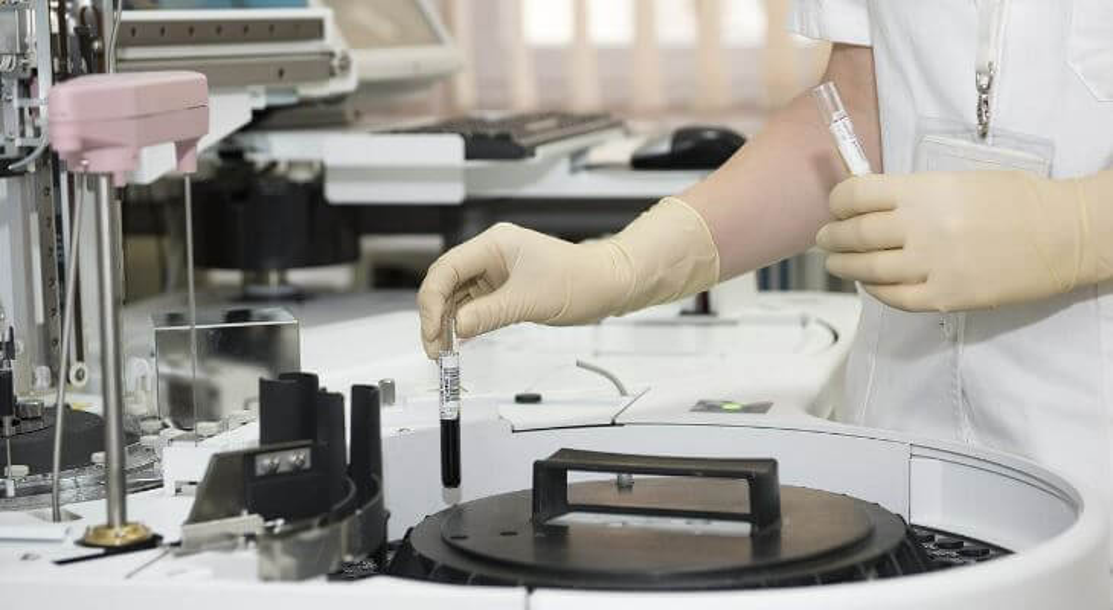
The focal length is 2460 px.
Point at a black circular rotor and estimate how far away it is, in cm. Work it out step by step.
Position in the image: (660, 539)
Opposite edges: (404, 543), (912, 539)
Span in the image = √((912 - 404)² + (543 - 539)²) = 508 px
Actual span ≈ 33.1 cm
Distance from the camera = focal length × actual span / span in the image = 2460 × 33.1 / 508 = 160.3 cm
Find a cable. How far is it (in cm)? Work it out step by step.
Position in the image: (63, 357)
Opposite edges: (54, 519), (81, 186)
Span in the image = √((81 - 54)² + (519 - 186)²) = 334 px
Actual span ≈ 21.6 cm
Distance from the camera = focal length × actual span / span in the image = 2460 × 21.6 / 334 = 159.1 cm
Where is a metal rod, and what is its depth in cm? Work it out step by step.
Position in the image: (112, 346)
Opposite edges: (105, 176), (118, 526)
Span in the image = √((118 - 105)² + (526 - 176)²) = 350 px
Actual span ≈ 21.6 cm
Distance from the camera = focal length × actual span / span in the image = 2460 × 21.6 / 350 = 151.8 cm
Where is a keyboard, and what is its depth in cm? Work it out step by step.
Position in the image: (517, 131)
Opposite edges: (395, 131), (621, 124)
Span in the image = √((621 - 395)² + (131 - 124)²) = 226 px
Actual span ≈ 29.3 cm
Distance from the camera = focal length × actual span / span in the image = 2460 × 29.3 / 226 = 318.9 cm
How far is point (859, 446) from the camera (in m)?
1.830
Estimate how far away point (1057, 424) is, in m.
2.010
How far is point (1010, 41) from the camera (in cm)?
203.8
